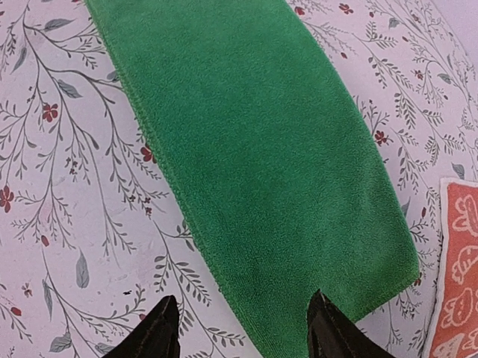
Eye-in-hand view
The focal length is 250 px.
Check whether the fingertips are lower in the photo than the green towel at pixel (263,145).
Yes.
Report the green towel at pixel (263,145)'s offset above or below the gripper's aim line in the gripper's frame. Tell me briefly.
It's 3.6cm up in the gripper's frame.
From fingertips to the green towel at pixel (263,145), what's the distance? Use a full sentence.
The distance from the fingertips to the green towel at pixel (263,145) is 10.2cm.
